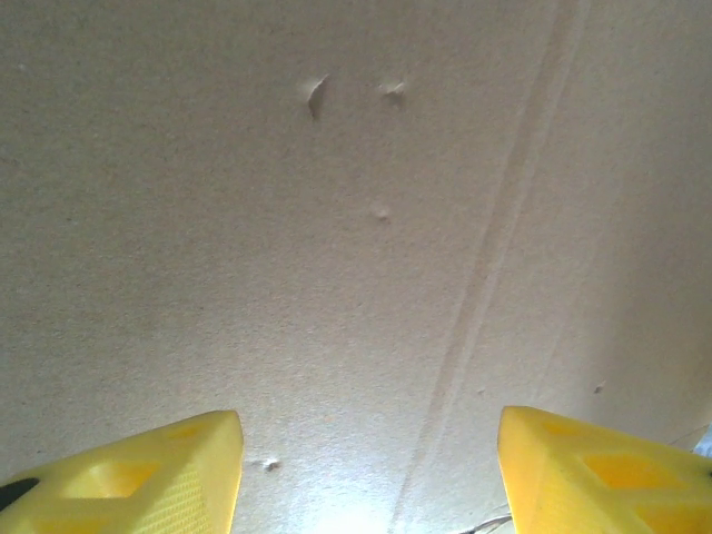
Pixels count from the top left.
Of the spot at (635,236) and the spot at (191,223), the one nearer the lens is the spot at (191,223).
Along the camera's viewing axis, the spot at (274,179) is eleven centimetres out.
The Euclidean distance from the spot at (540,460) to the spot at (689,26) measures sixteen centimetres.
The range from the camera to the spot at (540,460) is seven centimetres.
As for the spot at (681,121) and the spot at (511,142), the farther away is the spot at (681,121).
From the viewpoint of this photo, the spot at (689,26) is fifteen centimetres away.
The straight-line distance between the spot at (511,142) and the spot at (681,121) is nine centimetres.
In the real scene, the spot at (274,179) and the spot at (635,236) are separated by sixteen centimetres, point to point.
